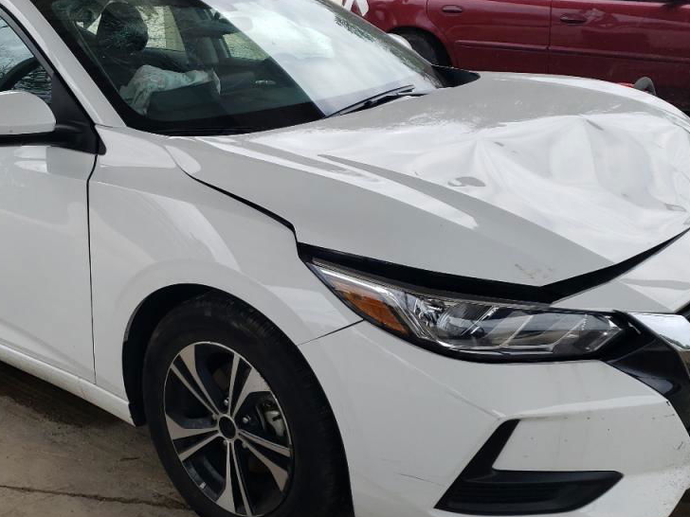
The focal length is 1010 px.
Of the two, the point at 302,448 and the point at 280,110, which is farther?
the point at 280,110

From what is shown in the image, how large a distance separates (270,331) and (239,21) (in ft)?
4.64

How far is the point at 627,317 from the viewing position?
7.67ft

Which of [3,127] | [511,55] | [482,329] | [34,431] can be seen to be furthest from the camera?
[511,55]

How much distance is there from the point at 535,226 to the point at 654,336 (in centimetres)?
36

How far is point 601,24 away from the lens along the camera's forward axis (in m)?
7.37

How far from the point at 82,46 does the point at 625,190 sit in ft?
5.42

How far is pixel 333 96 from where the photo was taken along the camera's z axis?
3.27m

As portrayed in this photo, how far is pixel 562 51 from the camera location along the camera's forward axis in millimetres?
7536

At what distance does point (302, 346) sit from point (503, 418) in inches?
19.3

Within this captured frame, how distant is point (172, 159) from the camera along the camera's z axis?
274 centimetres

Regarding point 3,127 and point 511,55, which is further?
point 511,55

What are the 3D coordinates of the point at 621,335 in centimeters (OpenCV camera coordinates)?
(61, 17, 232)

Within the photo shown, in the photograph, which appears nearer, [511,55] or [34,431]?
[34,431]

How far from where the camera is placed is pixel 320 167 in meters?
2.62

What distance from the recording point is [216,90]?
313 cm

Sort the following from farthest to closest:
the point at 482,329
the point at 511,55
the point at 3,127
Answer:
the point at 511,55 > the point at 3,127 > the point at 482,329

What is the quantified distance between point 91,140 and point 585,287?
1.44 m

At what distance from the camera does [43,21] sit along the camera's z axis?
311 centimetres

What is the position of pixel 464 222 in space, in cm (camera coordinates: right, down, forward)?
(28, -8, 240)

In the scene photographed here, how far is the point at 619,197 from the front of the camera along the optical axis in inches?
106

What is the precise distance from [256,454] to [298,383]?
12.6 inches

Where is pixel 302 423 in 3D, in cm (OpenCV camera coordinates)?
(-10, 40, 246)
